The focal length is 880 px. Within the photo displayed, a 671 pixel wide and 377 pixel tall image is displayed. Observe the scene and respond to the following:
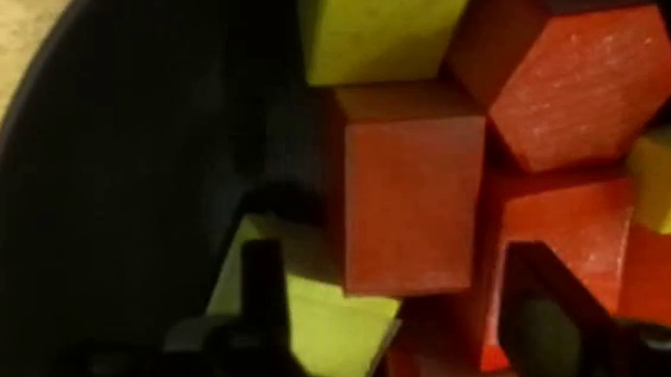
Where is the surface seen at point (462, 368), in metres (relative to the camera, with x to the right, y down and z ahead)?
(0.026, 0.038, 0.184)

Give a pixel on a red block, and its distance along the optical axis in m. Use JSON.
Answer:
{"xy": [412, 203], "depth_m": 0.172}

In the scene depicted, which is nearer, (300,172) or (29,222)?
(29,222)

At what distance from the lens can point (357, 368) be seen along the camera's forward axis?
18.4 cm

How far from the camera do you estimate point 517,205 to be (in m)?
0.174

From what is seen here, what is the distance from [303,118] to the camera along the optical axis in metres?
0.197

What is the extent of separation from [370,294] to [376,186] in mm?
23

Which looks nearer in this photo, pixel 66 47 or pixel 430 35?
pixel 66 47

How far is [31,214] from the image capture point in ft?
0.498

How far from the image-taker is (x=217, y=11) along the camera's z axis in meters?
0.176

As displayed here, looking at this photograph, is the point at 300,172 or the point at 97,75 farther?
the point at 300,172

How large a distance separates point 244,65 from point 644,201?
86mm

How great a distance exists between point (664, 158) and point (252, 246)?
0.082m

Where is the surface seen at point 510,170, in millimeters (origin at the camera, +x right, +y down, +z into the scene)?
(35, -4, 180)

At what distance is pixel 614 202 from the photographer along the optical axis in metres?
0.182

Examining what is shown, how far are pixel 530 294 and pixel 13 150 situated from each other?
0.093m

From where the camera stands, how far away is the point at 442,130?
0.166 m

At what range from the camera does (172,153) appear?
0.189 meters
